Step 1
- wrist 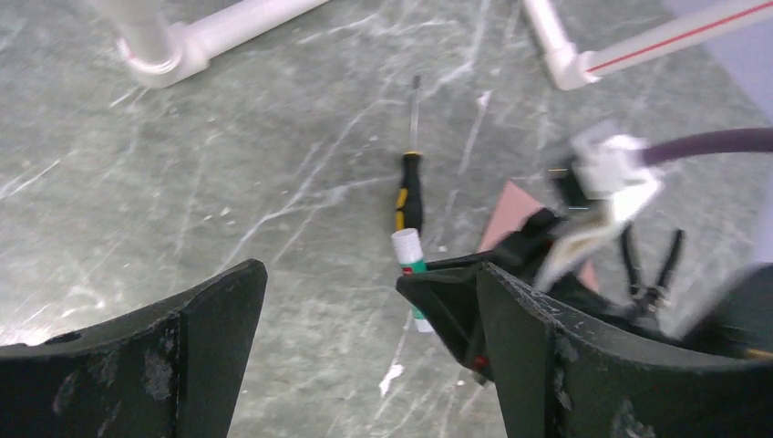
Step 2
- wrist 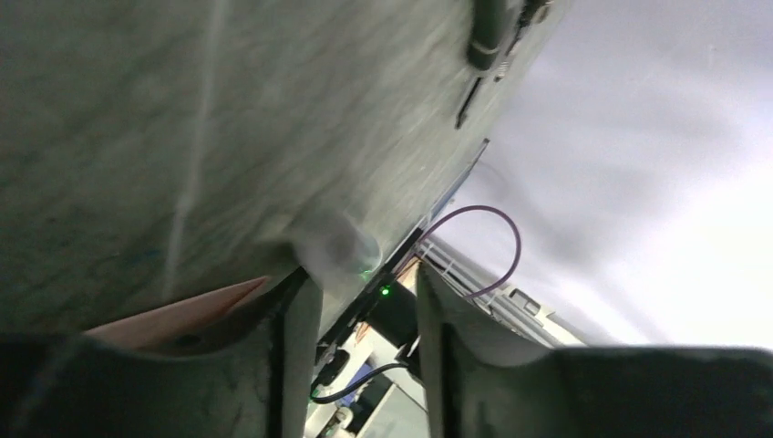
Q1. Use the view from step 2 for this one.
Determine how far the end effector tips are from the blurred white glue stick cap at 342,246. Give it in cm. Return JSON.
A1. {"result_cm": 1.9}

